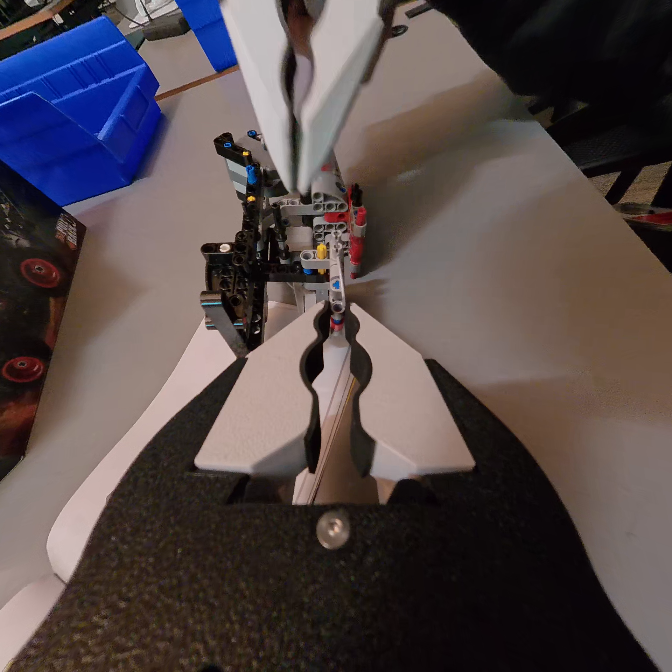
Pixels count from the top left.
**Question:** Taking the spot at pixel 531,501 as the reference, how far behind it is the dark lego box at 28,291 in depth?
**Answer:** The depth of the dark lego box at 28,291 exceeds that of the spot at pixel 531,501 by 7.3 inches.

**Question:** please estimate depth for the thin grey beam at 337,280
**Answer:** Measured from the camera, the thin grey beam at 337,280 is 5.5 inches away.

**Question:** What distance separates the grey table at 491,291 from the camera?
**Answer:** Relative to the camera, the grey table at 491,291 sits at a depth of 6.8 inches.

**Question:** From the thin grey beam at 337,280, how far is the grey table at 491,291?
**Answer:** The straight-line distance between the thin grey beam at 337,280 and the grey table at 491,291 is 4.0 inches.

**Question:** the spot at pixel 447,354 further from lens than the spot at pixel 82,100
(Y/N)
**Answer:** N

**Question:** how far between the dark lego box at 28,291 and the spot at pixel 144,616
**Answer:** The distance of the dark lego box at 28,291 from the spot at pixel 144,616 is about 12.7 inches.

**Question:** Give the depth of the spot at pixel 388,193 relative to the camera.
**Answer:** The spot at pixel 388,193 is at a depth of 9.3 inches.

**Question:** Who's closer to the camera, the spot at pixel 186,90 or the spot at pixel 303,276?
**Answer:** Comparing how far the spot at pixel 186,90 and the spot at pixel 303,276 are from the camera, the nearer is the spot at pixel 303,276.

